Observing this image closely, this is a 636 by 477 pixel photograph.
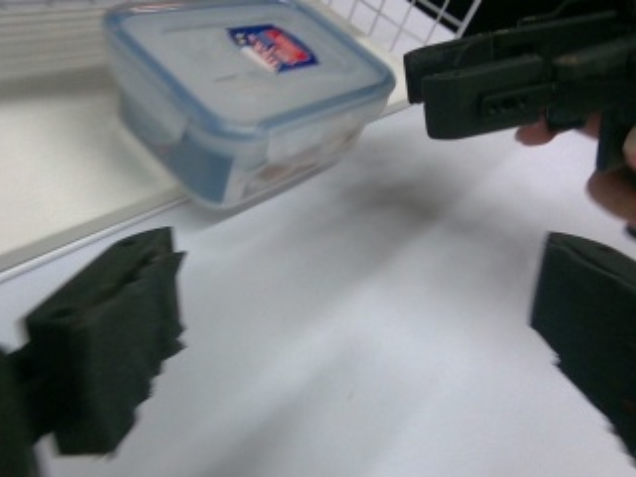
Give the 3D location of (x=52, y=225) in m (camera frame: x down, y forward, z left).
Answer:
(-0.005, 0.166, 0.103)

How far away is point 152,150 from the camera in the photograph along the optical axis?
0.189 metres

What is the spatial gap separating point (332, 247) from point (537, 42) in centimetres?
13.3

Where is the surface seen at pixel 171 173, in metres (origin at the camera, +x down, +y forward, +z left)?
(-0.028, 0.185, 0.063)

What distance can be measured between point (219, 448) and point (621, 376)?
12.4 cm

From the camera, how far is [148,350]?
0.079 m

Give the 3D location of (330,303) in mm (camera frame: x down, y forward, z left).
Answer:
(30, 204, -6)

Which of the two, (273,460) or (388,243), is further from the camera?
(388,243)

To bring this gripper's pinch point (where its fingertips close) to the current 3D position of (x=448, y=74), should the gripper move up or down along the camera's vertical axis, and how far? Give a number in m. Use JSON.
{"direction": "up", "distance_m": 0.068}

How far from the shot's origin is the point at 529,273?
0.883 ft

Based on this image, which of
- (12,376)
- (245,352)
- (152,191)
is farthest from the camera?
(152,191)

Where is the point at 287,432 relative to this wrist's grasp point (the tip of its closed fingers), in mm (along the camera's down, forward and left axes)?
(64, 46, 20)

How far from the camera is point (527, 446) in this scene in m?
0.189

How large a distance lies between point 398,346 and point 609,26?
0.540ft

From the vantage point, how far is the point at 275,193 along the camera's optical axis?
9.37 inches

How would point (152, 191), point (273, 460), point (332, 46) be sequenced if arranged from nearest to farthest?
point (273, 460) → point (152, 191) → point (332, 46)

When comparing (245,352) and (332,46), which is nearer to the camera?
(245,352)

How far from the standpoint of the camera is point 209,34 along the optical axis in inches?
7.65

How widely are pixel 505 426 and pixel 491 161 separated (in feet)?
0.716

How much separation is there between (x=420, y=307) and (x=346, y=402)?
6.9 cm

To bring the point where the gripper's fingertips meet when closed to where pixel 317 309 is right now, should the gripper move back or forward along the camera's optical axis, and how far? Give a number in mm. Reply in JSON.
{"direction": "forward", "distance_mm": 85}

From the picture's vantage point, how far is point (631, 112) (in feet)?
0.460

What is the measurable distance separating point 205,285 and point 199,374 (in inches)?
1.58

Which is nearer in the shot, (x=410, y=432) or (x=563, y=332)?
(x=563, y=332)

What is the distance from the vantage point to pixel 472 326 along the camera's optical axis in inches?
8.81

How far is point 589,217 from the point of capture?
0.341m

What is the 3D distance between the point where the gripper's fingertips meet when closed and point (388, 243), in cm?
13.4
